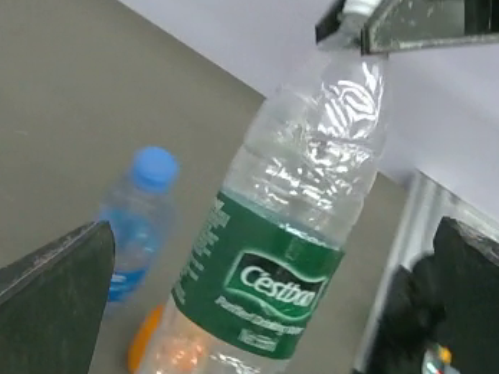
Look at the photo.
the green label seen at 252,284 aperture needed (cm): 6.0
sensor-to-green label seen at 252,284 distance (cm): 23.8
